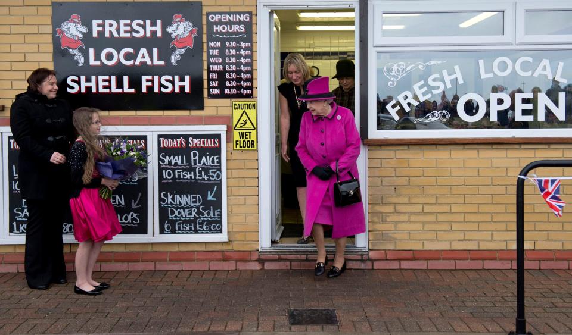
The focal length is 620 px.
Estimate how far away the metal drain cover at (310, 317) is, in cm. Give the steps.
Endpoints: (288, 316), (337, 316)
True size ≈ 39.2 cm
Size in pixels = 337 - 288 = 49 px
Depth = focal length × true size / size in pixels = 620 × 39.2 / 49 = 496.0 cm
